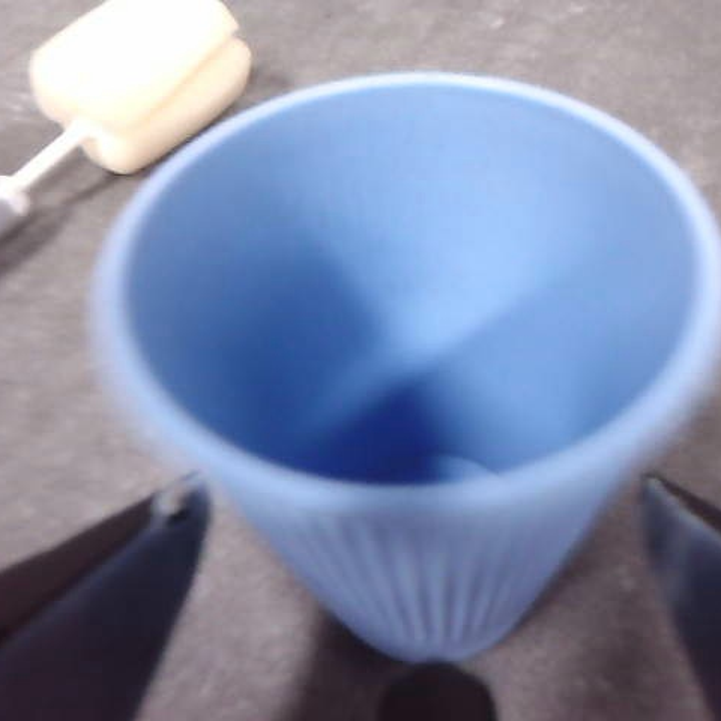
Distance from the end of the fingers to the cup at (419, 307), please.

4.0 cm

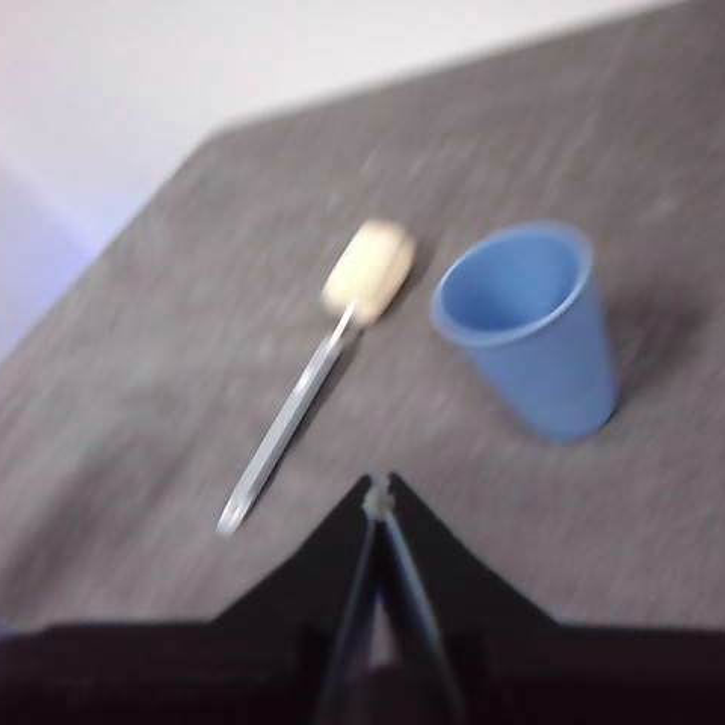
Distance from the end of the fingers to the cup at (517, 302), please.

28.3 cm

